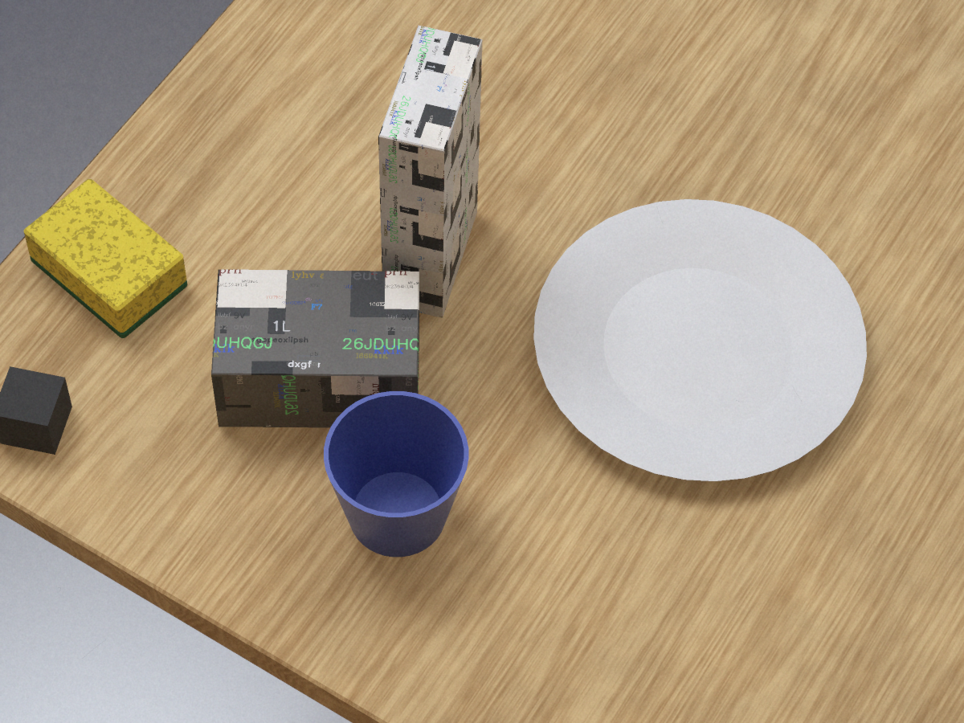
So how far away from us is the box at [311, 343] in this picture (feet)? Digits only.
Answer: 5.1
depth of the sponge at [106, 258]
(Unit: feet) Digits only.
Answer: 5.3
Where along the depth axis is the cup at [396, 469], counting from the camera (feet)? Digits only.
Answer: 5.2
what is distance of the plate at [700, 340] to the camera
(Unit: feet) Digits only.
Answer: 5.4
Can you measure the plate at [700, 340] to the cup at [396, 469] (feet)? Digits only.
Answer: 0.7
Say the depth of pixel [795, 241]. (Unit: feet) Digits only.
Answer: 5.5
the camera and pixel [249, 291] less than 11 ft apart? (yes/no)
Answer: Yes
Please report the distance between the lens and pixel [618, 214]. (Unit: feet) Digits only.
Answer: 5.5
